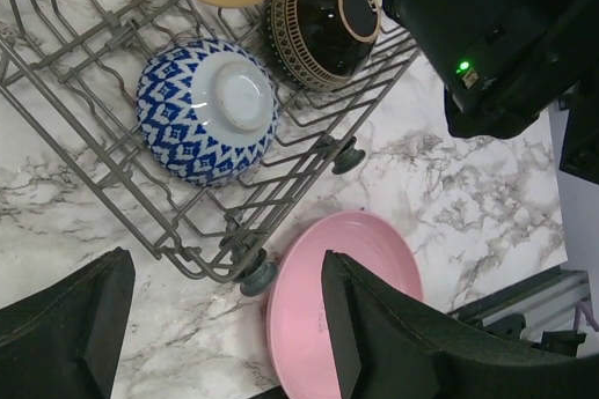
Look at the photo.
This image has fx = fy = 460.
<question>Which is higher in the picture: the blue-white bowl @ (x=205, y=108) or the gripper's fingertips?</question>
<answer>In the picture, the blue-white bowl @ (x=205, y=108) appears higher than the gripper's fingertips.</answer>
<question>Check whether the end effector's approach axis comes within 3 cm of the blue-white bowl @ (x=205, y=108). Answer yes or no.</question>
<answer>no</answer>
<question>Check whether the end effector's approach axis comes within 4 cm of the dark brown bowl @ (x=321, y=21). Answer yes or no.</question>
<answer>no</answer>
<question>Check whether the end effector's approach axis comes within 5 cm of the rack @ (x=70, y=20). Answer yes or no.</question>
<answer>no</answer>
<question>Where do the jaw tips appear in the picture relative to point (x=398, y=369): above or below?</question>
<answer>In the picture, the jaw tips are above point (x=398, y=369).</answer>
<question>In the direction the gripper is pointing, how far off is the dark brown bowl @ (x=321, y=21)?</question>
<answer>27.5 cm forward.</answer>
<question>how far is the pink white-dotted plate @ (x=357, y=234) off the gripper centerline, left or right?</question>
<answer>About 11.6 cm right, I think.</answer>
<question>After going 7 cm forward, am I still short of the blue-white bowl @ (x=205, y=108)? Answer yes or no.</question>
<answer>yes</answer>
